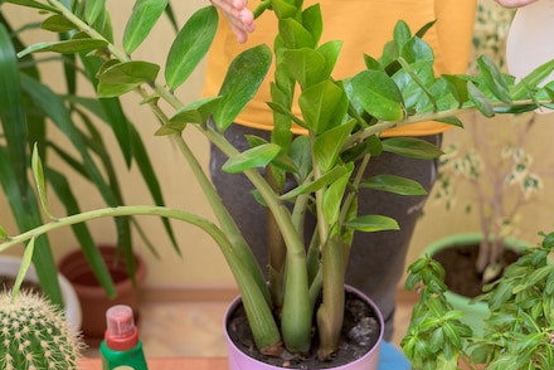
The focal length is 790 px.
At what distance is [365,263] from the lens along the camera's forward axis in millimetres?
1195

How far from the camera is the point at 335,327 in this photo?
0.86m

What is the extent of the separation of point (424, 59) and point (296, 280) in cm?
26

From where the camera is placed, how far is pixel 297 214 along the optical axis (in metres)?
0.86

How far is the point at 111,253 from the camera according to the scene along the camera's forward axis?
7.20 feet

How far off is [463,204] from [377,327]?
1.35 metres

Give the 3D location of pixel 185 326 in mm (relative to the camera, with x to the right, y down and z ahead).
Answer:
(-255, 396, 2232)

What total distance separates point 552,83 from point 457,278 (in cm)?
141

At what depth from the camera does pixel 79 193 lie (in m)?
2.12

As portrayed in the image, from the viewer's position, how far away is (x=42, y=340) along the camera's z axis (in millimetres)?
783

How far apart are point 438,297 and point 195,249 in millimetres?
1480

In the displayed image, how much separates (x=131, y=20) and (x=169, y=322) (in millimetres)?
1577

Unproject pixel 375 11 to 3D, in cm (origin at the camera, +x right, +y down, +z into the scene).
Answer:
(13, -23, 103)

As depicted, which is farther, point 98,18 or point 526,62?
point 526,62

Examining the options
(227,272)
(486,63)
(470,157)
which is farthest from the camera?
(227,272)

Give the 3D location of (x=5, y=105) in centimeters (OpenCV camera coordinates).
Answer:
(-42, -12, 124)

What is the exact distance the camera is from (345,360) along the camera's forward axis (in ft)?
2.77

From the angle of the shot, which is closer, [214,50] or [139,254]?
[214,50]

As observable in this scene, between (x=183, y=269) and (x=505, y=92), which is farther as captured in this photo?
(x=183, y=269)

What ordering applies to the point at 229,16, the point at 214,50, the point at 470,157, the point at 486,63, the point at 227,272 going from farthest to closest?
the point at 227,272
the point at 470,157
the point at 214,50
the point at 229,16
the point at 486,63

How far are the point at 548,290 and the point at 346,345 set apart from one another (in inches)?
9.1

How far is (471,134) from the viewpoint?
6.69 feet

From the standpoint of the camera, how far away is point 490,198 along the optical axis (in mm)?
2115
